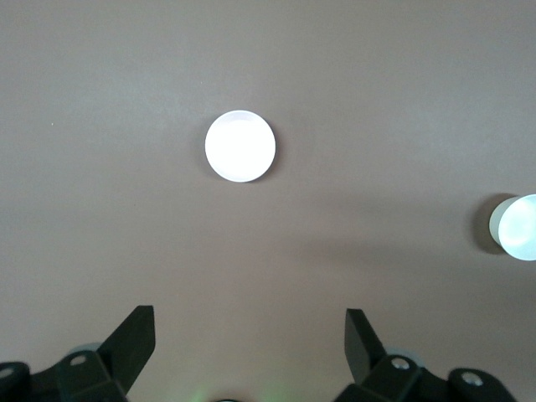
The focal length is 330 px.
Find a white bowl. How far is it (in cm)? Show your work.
Position in the image: (519, 227)
Edge pixels: (512, 197), (512, 256)
Size in pixels = 256 - 197 = 59 px
Actual size: about 10.4 cm
Depth = focal length * actual size / size in pixels = 330 * 10.4 / 59 = 58.2 cm
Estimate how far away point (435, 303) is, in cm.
63.3
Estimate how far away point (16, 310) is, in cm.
65.1
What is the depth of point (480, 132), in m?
0.578
